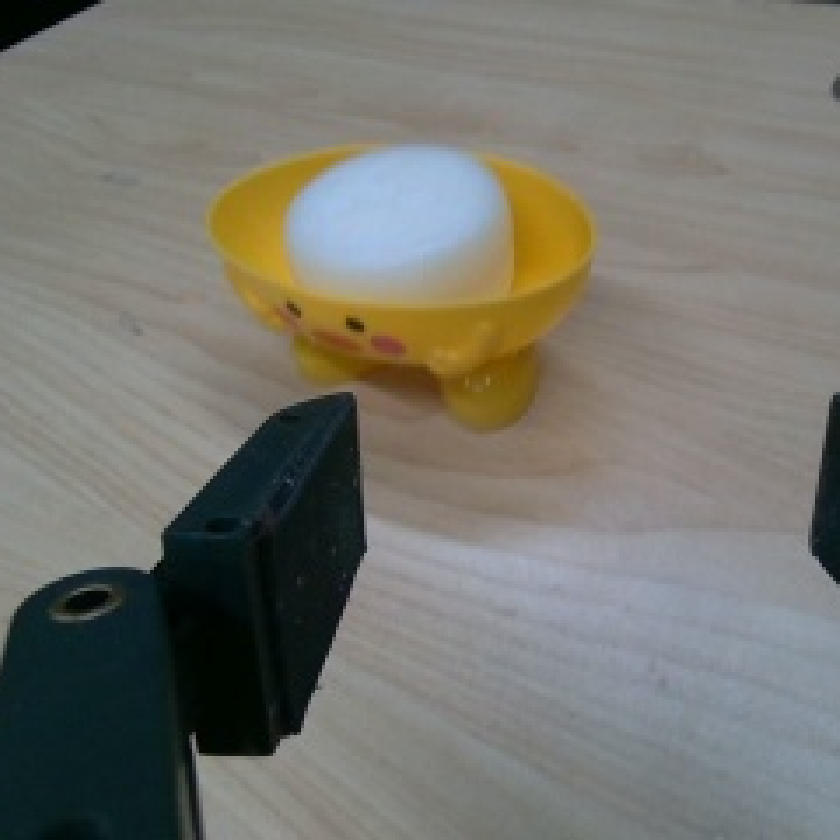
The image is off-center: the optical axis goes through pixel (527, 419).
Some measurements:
> Taking the camera as the origin, where is the white ball? Express it as x, y, z in centimetres along x right, y down, z forward.
(-3.5, -5.4, 20.6)
